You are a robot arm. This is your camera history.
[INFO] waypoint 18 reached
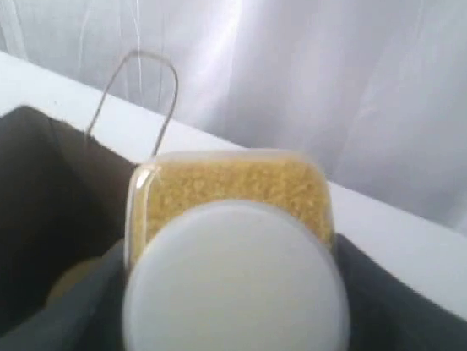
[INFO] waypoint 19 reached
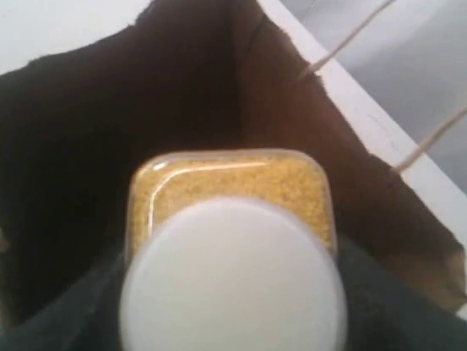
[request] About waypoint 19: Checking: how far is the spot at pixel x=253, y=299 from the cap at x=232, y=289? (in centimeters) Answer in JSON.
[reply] {"result_cm": 0.4}
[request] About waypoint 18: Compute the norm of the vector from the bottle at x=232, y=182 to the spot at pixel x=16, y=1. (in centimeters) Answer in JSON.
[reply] {"result_cm": 102.8}
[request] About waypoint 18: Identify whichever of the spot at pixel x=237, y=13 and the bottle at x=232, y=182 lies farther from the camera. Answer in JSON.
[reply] {"result": "spot at pixel x=237, y=13"}
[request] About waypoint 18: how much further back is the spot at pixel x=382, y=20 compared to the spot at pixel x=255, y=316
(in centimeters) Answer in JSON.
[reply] {"result_cm": 53.3}
